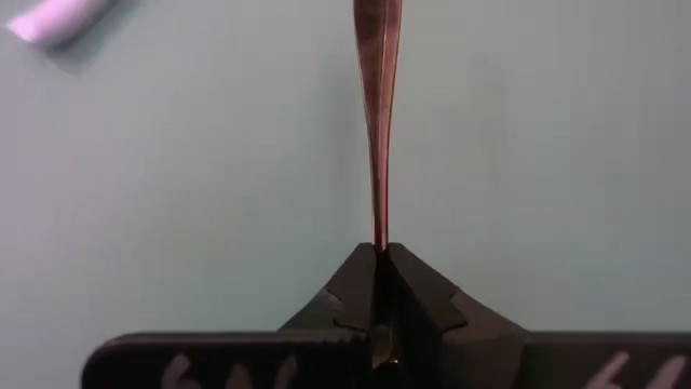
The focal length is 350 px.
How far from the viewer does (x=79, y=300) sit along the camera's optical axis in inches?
5.14

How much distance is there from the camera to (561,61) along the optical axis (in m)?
0.16

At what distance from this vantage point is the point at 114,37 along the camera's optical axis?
148mm

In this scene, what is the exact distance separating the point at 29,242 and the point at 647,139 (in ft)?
0.85

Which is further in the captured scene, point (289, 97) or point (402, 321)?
point (289, 97)

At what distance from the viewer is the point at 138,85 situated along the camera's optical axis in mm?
146

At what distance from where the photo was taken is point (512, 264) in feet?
0.47

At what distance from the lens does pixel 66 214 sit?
0.14 m

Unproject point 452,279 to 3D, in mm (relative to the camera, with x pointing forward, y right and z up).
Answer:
(140, 42, -32)

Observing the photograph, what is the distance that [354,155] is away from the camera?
146 millimetres

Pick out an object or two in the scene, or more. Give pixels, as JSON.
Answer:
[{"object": "dark spoon", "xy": [377, 120]}]

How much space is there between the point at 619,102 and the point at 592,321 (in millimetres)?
98

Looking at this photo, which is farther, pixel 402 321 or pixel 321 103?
pixel 321 103

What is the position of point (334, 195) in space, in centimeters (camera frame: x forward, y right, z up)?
(14.3, -0.6, 0.1)

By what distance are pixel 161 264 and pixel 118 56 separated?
3.55 inches

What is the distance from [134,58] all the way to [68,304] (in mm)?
102

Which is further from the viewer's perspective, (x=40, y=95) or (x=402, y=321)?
(x=40, y=95)

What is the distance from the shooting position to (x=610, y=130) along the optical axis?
154 mm
